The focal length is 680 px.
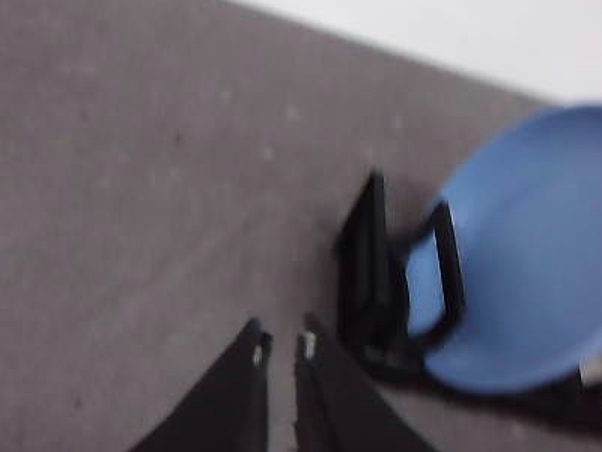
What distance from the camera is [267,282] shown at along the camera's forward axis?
481 millimetres

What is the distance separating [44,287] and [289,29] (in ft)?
1.499

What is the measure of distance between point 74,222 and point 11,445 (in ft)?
0.523

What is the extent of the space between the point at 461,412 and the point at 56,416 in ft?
0.819

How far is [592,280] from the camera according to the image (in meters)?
0.394

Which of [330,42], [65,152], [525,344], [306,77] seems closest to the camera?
[525,344]

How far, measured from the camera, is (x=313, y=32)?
2.555 ft

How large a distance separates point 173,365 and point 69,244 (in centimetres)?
11.0

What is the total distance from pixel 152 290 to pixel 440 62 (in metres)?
0.510

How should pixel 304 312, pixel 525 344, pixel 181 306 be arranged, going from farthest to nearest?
1. pixel 304 312
2. pixel 181 306
3. pixel 525 344

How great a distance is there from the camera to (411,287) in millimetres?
490

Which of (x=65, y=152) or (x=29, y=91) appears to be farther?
(x=29, y=91)

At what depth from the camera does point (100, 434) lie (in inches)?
14.50

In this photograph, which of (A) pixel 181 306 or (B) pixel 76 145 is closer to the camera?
(A) pixel 181 306

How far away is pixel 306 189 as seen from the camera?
569 millimetres

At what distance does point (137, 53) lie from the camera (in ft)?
2.070

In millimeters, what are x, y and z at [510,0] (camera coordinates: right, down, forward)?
(234, -251, 755)

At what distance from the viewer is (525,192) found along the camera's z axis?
1.576ft

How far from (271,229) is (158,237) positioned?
0.289ft

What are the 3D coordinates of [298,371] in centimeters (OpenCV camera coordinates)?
(0.0, 2.3, 11.0)

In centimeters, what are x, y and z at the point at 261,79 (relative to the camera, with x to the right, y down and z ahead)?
(-4.0, -14.6, 66.9)

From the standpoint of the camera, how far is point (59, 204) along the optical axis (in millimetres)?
470

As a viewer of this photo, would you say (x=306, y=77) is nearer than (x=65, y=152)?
No
